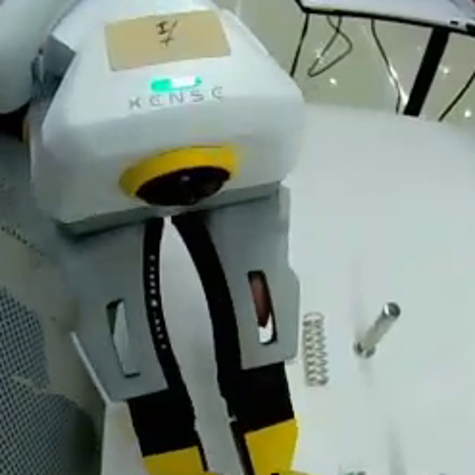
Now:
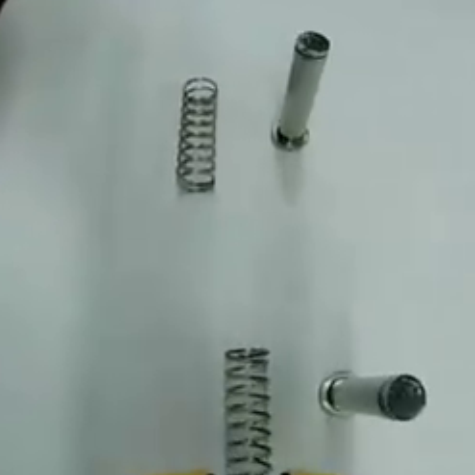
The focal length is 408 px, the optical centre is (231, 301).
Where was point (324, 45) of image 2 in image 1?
[397, 312]
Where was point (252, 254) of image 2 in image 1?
[351, 421]
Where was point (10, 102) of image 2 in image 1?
[176, 306]
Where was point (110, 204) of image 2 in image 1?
hidden
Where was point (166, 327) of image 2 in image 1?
[307, 463]
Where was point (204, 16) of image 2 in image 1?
[303, 252]
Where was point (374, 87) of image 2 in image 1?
[410, 308]
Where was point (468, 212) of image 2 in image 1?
[465, 384]
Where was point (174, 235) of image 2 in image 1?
[307, 411]
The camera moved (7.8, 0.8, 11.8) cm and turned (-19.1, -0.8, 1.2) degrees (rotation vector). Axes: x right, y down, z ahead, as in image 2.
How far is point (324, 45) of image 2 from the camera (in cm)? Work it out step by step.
Match in image 1: (397, 312)
Lens distortion: too large to triangulate
Depth ≈ 11.2 cm
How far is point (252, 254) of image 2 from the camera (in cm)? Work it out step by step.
Match in image 1: (351, 421)
Lens distortion: too large to triangulate
Depth ≈ 15.5 cm
